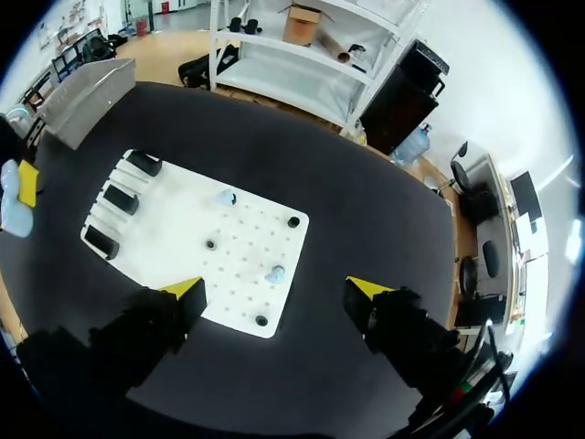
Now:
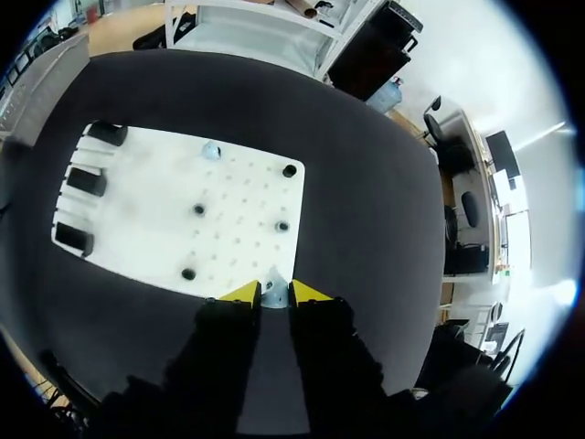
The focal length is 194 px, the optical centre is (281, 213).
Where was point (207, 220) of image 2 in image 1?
[216, 254]
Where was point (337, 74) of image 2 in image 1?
[369, 120]
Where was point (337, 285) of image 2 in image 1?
[320, 332]
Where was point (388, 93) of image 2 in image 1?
[417, 141]
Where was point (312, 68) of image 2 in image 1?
[345, 113]
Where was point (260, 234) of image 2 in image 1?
[258, 273]
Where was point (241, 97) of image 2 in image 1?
[262, 148]
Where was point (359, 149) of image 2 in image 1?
[367, 204]
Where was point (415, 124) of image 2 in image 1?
[442, 172]
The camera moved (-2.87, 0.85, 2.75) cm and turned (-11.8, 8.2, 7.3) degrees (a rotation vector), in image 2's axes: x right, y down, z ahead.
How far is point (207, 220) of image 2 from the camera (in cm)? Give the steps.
In image 1: (216, 254)
Lens distortion: small
With the camera's turn undone = (216, 254) rotated by (11.8, -8.2, -7.3) degrees = (189, 225)
Parallax in x = 189 - 207 = -18 px
Pixels from centre = 189 - 281 = -92 px
Depth = (focal length * move right - pixels from centre * move ahead) / parallax = (194 * (-2.87) - (-92) * 2.75) / (-18) = (-556.78 - (-253)) / (-18) = -303.78 / (-18) = 16.9 cm
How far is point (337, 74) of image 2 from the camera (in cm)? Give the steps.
In image 1: (369, 120)
Lens distortion: too large to triangulate
Depth by eye ≈ 113.7 cm
